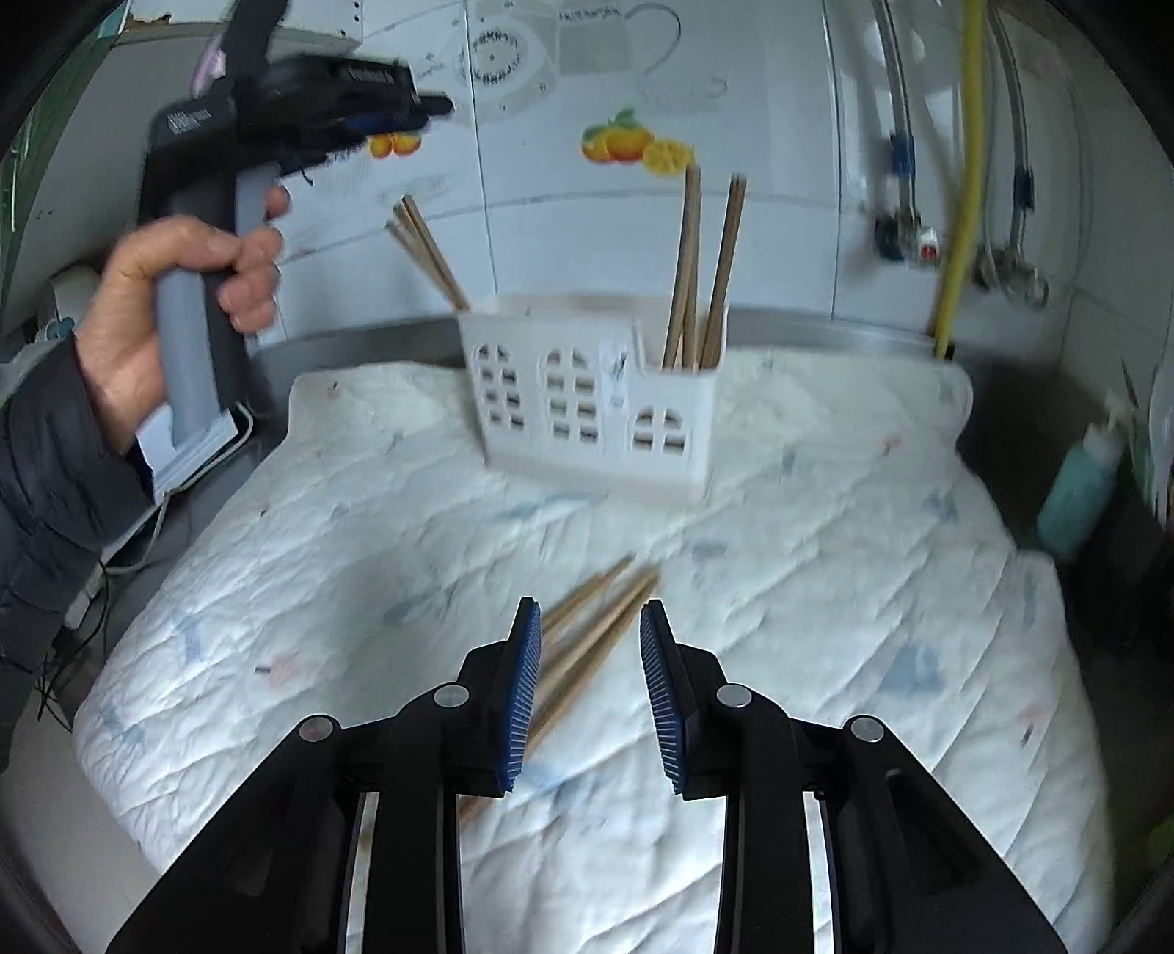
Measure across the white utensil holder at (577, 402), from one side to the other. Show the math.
Real span ≈ 14.8 cm
Edges: (578, 486), (590, 296)
Span in pixels = √((590 − 578)² + (486 − 296)²) = 190 px
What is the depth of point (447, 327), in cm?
42.7
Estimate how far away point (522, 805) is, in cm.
17.1
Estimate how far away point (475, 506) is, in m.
0.349
